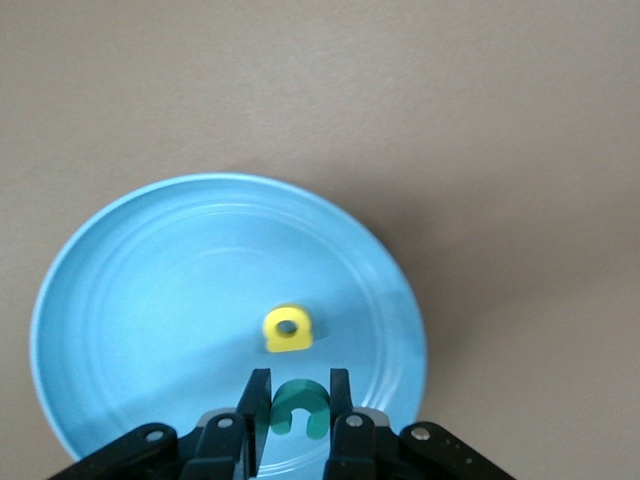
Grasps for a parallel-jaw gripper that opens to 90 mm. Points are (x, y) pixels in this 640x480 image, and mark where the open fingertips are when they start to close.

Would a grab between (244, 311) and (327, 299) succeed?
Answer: No

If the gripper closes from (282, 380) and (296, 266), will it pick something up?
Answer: No

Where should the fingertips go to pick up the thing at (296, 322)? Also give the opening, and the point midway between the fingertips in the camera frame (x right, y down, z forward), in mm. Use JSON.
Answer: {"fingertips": [[247, 330], [330, 322]], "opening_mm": 45, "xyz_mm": [-19, 45, 211]}

